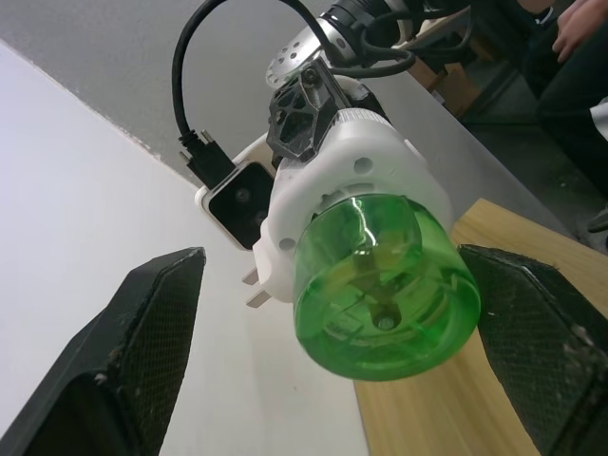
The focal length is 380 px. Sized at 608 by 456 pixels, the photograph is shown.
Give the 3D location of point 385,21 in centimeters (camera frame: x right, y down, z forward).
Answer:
(6.1, -15.2, 27.4)

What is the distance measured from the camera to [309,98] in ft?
0.465

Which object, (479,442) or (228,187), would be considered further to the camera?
(479,442)

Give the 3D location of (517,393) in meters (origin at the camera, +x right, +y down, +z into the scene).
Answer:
(0.044, 0.034, 0.076)

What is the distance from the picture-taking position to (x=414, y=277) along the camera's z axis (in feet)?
0.277

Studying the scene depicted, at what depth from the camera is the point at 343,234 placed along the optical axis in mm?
93

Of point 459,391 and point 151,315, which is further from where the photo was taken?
point 459,391

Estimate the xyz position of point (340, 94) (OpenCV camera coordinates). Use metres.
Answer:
(0.015, -0.052, 0.146)

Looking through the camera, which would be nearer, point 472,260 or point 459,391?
point 472,260

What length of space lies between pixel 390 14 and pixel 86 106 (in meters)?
0.634

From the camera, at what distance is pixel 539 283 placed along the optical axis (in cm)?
7.1

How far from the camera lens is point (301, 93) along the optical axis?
0.146 meters

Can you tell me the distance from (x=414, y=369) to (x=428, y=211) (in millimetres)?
46

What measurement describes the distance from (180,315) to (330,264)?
35 mm

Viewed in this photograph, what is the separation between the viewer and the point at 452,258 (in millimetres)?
84

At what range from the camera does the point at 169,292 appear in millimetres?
76

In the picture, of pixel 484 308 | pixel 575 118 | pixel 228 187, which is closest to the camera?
pixel 484 308

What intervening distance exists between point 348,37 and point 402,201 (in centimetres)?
21.0

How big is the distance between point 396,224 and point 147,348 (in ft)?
0.197

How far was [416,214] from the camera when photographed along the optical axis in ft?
0.321

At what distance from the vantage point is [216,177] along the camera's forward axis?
21.2 cm

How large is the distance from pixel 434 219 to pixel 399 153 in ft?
0.070

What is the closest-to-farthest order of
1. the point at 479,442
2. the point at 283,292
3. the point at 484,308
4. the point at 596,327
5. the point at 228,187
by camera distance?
the point at 596,327, the point at 484,308, the point at 283,292, the point at 228,187, the point at 479,442
